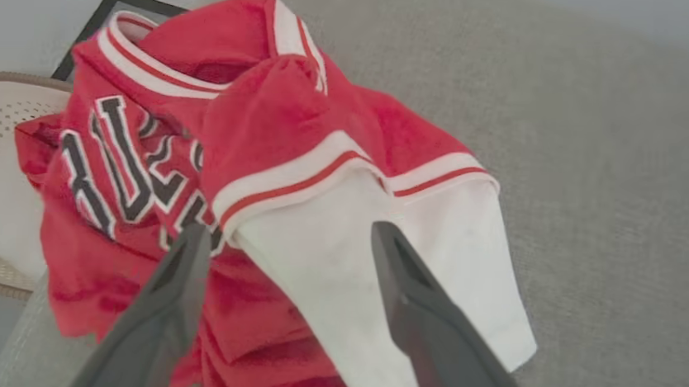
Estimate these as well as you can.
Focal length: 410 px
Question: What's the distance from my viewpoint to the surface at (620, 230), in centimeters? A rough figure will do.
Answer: 25 cm

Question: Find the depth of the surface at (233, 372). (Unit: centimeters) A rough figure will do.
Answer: 16 cm

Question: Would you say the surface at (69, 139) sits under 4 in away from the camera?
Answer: no

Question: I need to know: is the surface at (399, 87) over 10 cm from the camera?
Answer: yes

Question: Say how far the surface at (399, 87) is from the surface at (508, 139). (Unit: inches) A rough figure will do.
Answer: 3 in

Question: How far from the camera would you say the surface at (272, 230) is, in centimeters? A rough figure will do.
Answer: 15 cm

